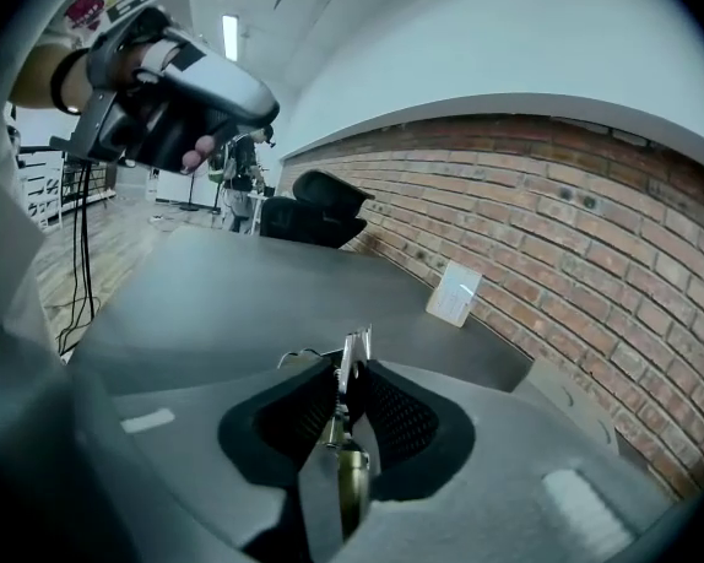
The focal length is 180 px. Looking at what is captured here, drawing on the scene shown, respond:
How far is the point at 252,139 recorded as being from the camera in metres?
1.287

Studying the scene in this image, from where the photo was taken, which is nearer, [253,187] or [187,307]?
[187,307]

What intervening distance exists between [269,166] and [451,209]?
387.4 cm

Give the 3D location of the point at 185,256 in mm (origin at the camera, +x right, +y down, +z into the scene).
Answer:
(-333, -46, 295)

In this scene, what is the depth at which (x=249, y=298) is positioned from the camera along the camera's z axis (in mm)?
273

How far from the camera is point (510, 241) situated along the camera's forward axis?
437 millimetres

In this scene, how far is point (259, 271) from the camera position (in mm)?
356

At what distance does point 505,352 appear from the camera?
37.2cm

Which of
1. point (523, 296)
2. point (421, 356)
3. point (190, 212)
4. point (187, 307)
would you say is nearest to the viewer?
point (187, 307)

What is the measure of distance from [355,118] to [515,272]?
1199 millimetres

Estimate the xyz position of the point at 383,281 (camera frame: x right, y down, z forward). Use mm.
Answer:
(95, 0, 556)

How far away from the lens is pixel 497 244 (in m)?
0.470

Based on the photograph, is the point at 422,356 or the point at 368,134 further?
the point at 368,134

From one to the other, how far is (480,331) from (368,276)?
1.154ft

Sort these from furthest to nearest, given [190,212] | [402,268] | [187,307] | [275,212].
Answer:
[190,212] > [402,268] > [275,212] > [187,307]

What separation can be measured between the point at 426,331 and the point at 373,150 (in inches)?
43.14

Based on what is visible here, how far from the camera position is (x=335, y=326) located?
0.289m

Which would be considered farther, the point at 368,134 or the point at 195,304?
the point at 368,134

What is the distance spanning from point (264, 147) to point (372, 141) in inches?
127.17

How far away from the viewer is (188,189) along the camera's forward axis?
248.2cm

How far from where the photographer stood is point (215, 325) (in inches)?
7.91

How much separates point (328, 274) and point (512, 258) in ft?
1.718

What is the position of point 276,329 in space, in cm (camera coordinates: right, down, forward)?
(-10.2, 6.6, 23.9)
